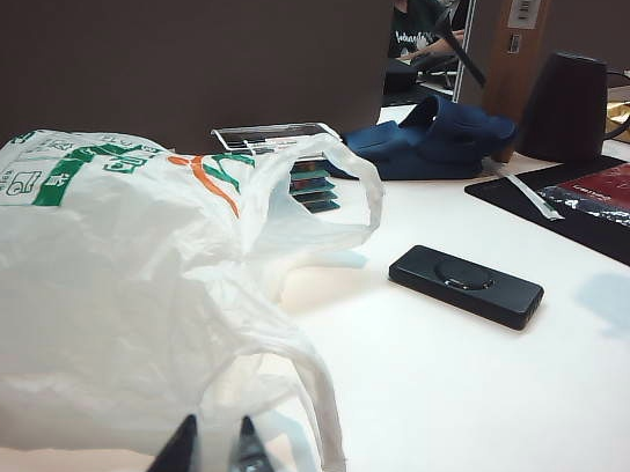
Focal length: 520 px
### How far forward must the end effector still travel before its fingertips draw even with the bag at (99, 272)?
Approx. 22.6 centimetres.

### Please say if the bag at (99, 272) is on the left or right of the tool.
Left.

